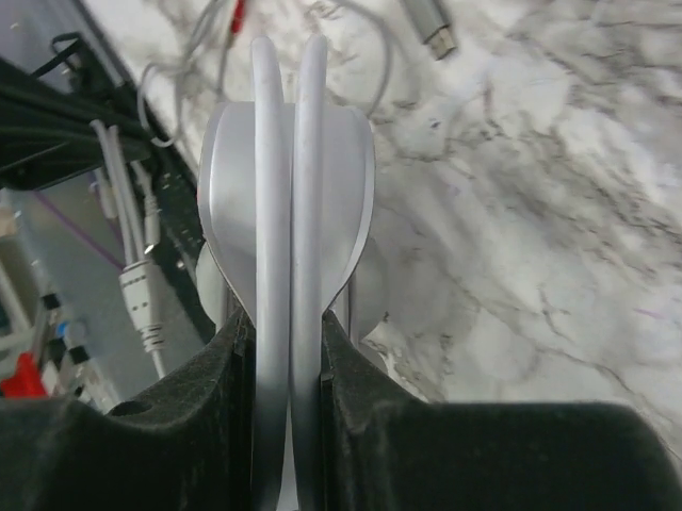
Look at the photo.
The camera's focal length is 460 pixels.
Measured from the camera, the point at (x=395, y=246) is 315 millimeters away.
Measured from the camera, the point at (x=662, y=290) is 227 millimeters away.
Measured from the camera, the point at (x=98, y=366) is 781 millimeters away.
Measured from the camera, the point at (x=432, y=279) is 305 millimeters away.
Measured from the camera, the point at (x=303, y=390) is 104 millimeters away.
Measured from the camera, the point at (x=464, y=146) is 268 millimeters away.
